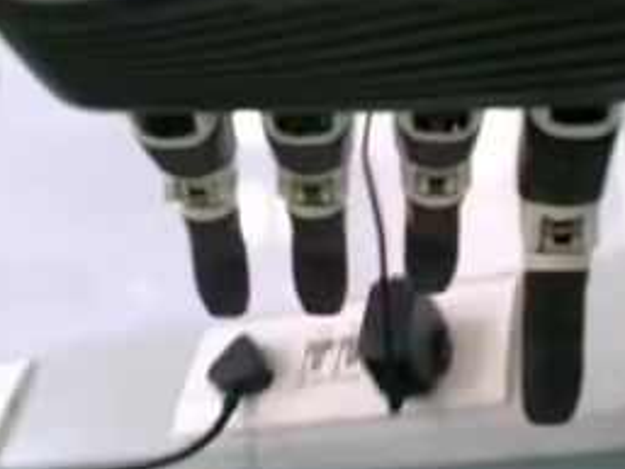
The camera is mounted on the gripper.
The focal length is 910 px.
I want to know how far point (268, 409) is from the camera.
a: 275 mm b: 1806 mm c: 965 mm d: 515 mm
d
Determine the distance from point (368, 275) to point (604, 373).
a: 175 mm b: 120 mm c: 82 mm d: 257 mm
a
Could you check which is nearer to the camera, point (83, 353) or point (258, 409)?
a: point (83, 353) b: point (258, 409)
b
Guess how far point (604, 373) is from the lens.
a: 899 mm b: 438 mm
b
